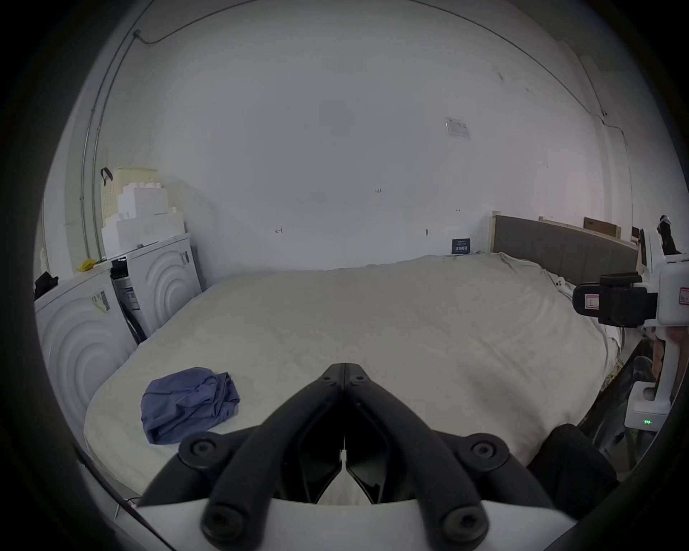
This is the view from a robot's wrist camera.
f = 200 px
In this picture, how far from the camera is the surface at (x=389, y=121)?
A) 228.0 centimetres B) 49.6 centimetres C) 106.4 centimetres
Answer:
C)
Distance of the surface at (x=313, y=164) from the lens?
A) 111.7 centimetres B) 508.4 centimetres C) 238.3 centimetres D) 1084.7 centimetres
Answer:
A)
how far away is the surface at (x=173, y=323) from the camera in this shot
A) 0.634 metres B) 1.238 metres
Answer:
A)
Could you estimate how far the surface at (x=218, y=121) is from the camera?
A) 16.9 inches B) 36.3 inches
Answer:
B)
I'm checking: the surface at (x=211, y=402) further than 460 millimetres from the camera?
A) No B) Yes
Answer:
A)
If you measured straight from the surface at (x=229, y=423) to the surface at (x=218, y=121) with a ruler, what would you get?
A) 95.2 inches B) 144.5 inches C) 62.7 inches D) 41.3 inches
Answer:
C)
